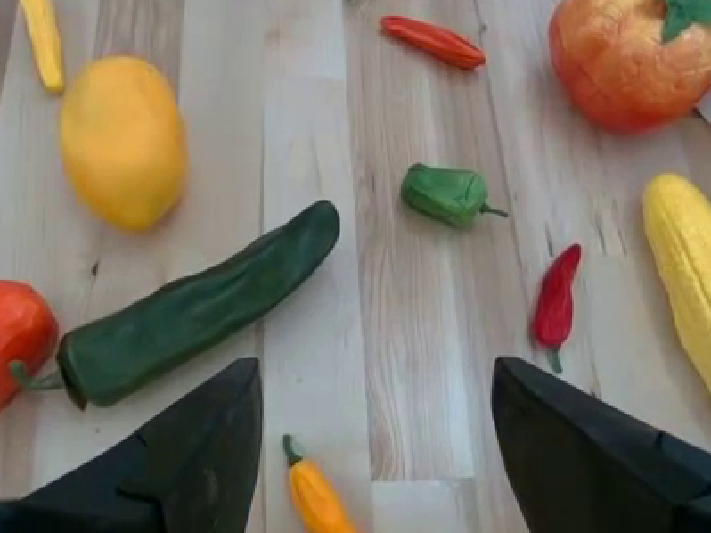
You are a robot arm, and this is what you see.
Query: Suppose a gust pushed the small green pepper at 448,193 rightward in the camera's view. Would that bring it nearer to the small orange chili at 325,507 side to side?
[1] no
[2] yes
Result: [1]
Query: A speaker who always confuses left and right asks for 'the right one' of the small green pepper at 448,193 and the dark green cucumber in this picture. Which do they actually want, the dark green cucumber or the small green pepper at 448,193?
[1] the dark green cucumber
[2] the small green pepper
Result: [1]
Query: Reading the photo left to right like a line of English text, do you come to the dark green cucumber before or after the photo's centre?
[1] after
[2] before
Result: [2]
